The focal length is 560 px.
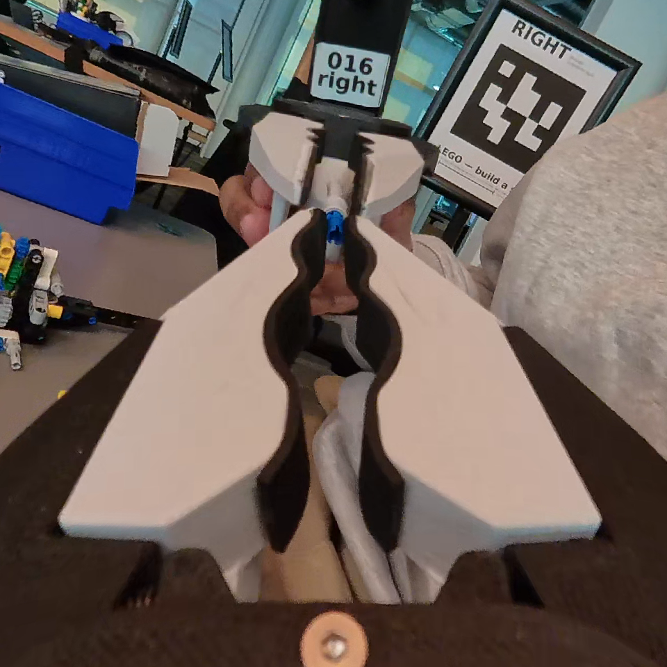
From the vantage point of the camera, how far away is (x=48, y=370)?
13.16 inches

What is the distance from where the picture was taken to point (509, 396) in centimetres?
8.2

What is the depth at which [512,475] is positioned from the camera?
72mm

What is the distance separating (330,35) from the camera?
0.888 ft

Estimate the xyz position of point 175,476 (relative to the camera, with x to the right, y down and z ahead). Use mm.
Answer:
(-20, 17, 73)

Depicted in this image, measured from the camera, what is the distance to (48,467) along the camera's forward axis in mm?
74

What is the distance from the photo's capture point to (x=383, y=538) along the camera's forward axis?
8.3 centimetres

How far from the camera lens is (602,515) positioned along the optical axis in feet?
0.22

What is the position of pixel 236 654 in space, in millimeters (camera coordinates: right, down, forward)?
(-9, 28, 54)

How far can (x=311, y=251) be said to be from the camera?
4.70 inches

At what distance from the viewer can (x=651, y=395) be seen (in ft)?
0.89

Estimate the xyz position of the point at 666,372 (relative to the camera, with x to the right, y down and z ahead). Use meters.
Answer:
(0.158, 0.016, 0.266)
